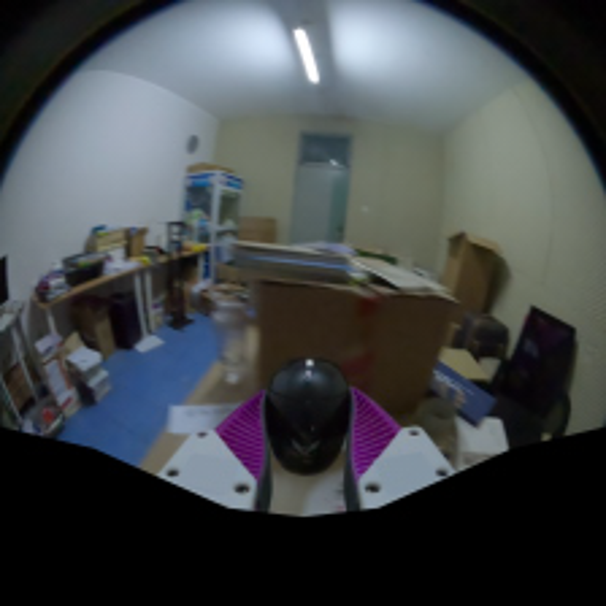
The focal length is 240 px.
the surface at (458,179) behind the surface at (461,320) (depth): 60 centimetres
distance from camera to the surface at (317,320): 43 centimetres
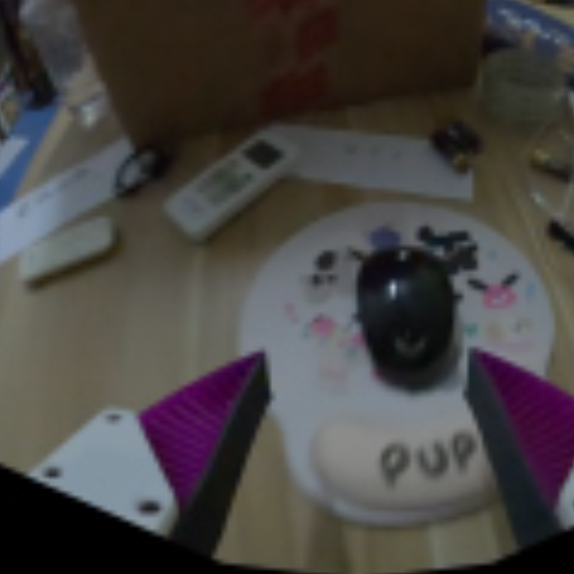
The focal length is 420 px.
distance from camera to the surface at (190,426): 11 centimetres
